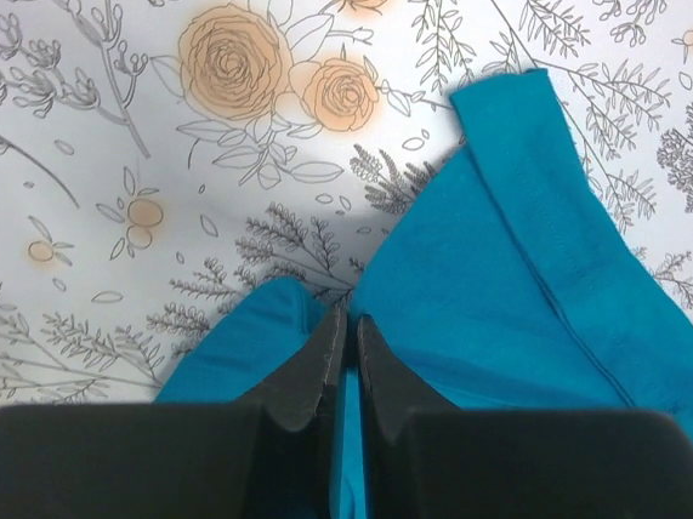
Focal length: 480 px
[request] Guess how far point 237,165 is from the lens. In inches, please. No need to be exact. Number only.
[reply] 7
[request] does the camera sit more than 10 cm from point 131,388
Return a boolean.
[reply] true
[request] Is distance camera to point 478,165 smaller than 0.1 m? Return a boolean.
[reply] false
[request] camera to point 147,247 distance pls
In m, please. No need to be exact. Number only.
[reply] 0.19
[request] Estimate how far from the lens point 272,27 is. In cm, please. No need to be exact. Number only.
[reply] 17
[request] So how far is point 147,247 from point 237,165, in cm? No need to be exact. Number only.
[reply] 5
